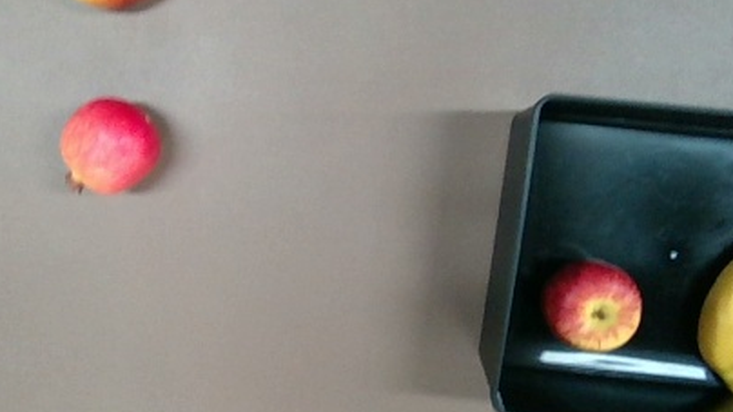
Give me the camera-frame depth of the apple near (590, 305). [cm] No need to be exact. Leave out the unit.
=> 55
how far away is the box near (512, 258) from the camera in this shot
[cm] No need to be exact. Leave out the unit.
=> 53
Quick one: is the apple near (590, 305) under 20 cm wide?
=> Yes.
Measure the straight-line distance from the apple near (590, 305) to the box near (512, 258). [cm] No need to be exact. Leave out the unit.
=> 8
